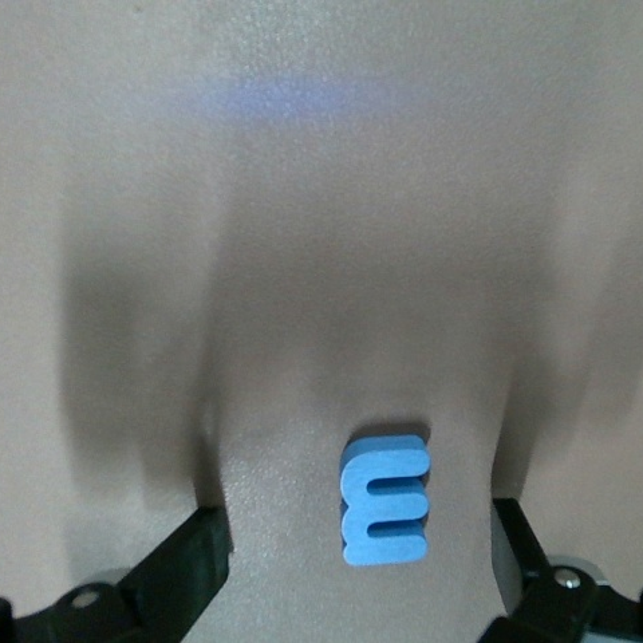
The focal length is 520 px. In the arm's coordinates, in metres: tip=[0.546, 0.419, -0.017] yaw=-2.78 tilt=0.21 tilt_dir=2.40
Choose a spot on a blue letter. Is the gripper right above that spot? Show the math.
Blue letter: pixel (386, 497)
Spot straight below the gripper: (358, 512)
Offset right in the picture ≈ 0.007 m
Offset up in the picture ≈ 0.020 m
Picture right, in the arm's axes = (cos(yaw), sin(yaw)) = (cos(-2.78), sin(-2.78)) = (-0.935, -0.354)
Picture up, in the arm's axes = (-sin(yaw), cos(yaw)) = (0.354, -0.935)
Move = offset right × picture right + offset up × picture up = 0.007 × (-0.935, -0.354) + 0.020 × (0.354, -0.935) = (0.001, -0.021) m
Target = tip + move = (0.546, 0.419) + (0.001, -0.021) = (0.547, 0.398) m
Length of the move = √(0.001² + (-0.021)²) = 0.021 m
Lined up (within 0.02 m)? 0.021 ≥ 0.02, so no
